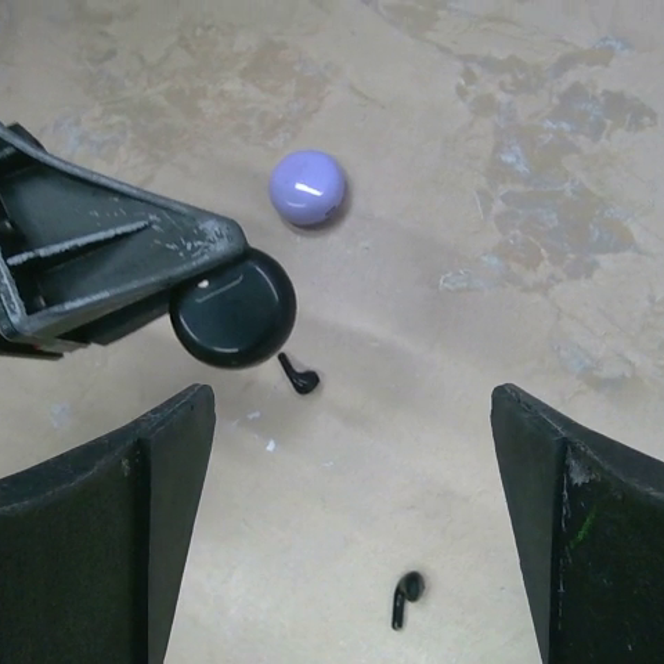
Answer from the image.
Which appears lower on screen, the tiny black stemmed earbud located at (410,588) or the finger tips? the tiny black stemmed earbud located at (410,588)
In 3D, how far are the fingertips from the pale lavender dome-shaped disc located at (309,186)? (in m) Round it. about 0.23 m
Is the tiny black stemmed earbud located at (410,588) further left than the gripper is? no
